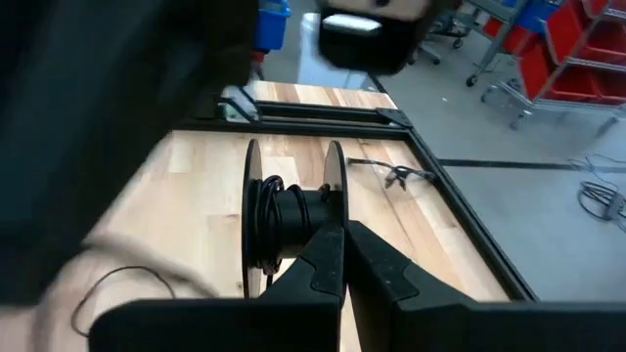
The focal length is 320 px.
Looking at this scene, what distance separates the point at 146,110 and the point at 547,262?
2002 millimetres

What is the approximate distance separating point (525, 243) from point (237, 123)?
174.9cm

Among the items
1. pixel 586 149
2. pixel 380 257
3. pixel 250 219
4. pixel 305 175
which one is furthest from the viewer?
pixel 586 149

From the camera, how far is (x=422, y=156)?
556mm

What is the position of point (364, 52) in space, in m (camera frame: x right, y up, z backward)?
(0.015, 0.039, -0.098)

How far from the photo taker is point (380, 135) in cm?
58.6

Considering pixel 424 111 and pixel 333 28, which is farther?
pixel 424 111

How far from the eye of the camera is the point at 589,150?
2.65 metres

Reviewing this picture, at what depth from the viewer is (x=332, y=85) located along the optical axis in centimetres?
172.3

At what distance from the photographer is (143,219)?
35.9 cm

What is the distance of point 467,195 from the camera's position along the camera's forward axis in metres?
1.85

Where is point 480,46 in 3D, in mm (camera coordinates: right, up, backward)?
(2099, 1659, -3962)

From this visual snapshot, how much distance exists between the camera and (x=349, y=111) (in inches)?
23.88

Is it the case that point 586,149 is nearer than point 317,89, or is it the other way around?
point 317,89

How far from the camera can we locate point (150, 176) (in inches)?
16.04

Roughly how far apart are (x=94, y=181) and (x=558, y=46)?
10.338 ft

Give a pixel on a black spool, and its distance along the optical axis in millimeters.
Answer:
(291,217), 124 millimeters

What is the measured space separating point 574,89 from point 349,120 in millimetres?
2899
